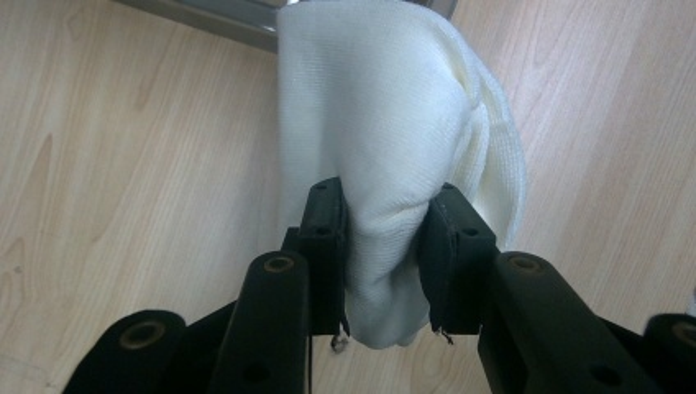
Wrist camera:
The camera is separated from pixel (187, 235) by 22.9 centimetres.
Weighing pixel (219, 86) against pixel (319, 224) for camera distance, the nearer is pixel (319, 224).
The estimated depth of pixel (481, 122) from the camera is 9.8 centimetres.
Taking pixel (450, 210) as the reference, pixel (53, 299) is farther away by 15.3 centimetres.
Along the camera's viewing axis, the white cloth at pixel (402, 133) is 8.7 centimetres out.
